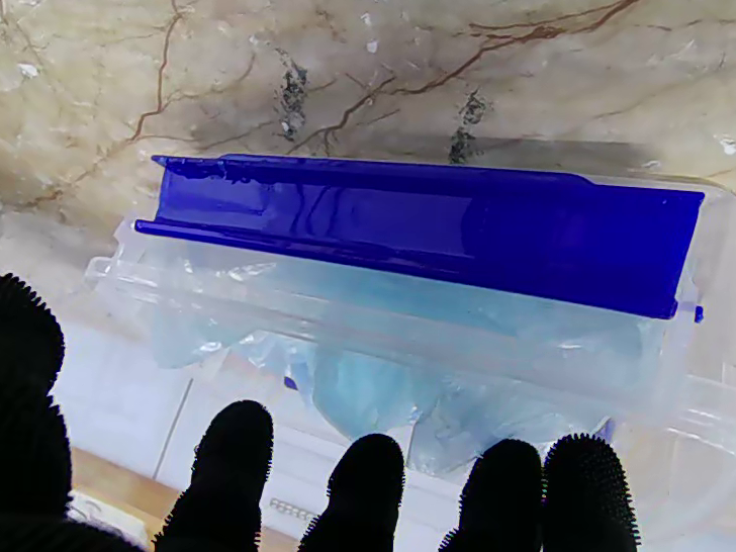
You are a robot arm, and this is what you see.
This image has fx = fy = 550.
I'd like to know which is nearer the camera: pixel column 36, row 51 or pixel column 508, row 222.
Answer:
pixel column 508, row 222
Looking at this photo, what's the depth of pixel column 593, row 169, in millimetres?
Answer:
161 mm
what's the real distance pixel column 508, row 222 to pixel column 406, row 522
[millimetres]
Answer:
371 mm
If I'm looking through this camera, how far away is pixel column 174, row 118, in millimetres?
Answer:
202 mm
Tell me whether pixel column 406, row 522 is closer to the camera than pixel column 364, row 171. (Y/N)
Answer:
N
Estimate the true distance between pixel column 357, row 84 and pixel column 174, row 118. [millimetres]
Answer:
80 mm
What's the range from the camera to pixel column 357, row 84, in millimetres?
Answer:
162 mm
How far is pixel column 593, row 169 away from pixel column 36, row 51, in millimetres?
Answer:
192 mm
